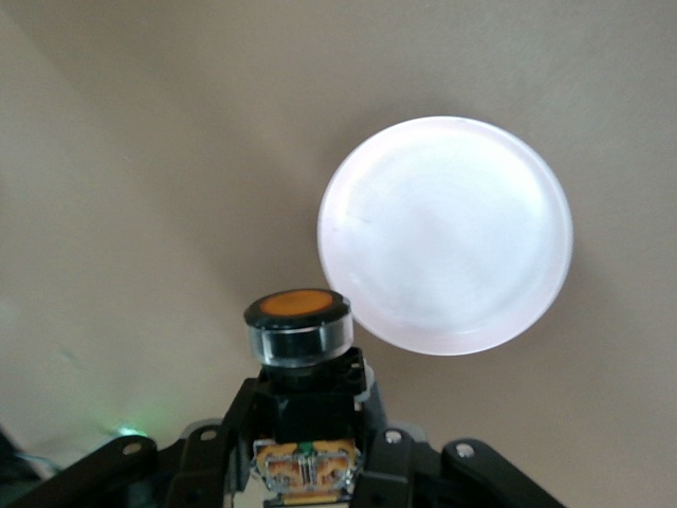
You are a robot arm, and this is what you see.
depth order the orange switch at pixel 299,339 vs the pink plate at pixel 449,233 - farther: the pink plate
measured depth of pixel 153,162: 394 millimeters
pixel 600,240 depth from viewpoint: 287 millimeters
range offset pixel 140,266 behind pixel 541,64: 169 millimeters
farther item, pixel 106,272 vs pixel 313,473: pixel 106,272
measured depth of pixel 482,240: 309 millimeters
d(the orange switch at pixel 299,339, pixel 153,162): 338 millimeters
